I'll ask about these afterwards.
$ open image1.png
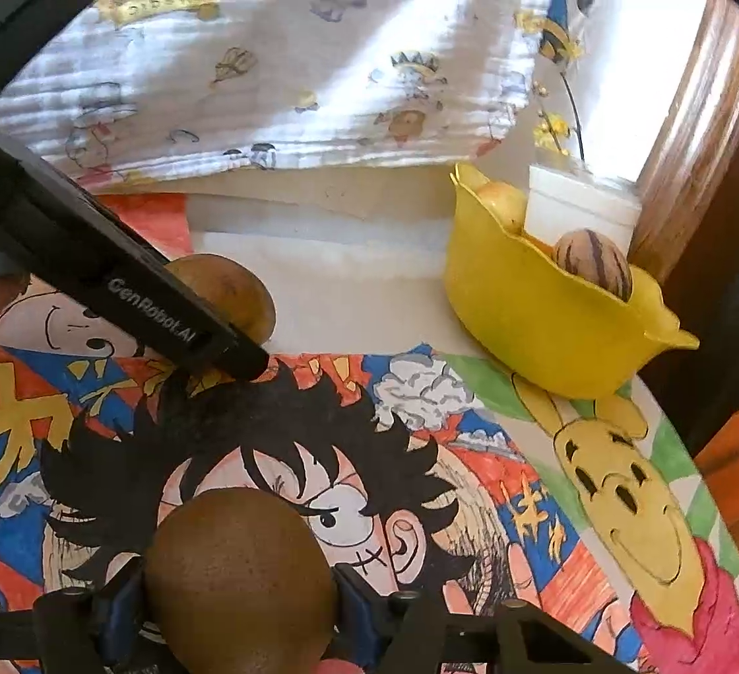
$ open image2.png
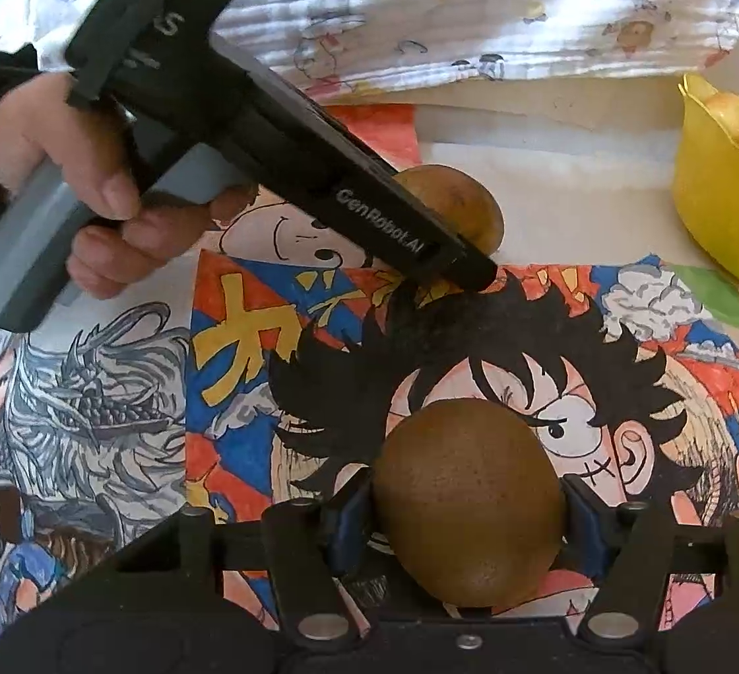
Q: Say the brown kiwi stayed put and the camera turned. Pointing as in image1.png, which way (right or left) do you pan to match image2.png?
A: left
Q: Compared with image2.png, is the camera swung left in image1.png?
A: no
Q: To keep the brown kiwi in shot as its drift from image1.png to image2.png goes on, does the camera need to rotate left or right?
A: right
